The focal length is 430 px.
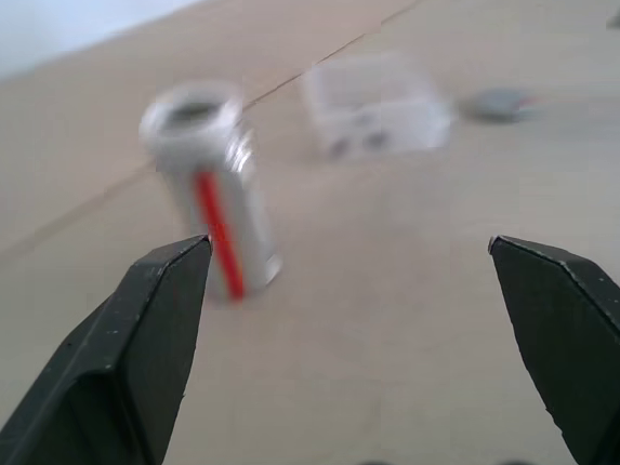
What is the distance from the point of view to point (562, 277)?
0.248ft

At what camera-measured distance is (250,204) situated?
0.21 m

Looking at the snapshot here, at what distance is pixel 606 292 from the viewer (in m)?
0.07

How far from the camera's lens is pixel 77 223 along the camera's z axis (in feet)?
1.00

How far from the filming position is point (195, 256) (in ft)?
0.30

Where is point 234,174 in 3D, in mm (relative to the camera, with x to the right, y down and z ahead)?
(-35, -27, 198)

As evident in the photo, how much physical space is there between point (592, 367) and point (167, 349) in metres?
0.07

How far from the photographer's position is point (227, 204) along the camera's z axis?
20.5 centimetres

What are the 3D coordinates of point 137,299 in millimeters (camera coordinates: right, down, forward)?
(-28, 11, 69)

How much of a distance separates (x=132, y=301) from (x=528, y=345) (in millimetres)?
75

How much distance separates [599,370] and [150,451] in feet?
0.24

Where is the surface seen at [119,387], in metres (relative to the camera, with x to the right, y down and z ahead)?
(-0.027, 0.022, 0.060)

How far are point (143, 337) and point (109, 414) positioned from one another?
0.01 m

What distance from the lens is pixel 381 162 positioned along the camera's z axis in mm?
320

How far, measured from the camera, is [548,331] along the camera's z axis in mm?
79

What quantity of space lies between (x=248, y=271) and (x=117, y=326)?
0.552 ft

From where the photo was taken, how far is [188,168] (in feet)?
0.62

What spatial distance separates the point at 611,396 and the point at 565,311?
0.01m
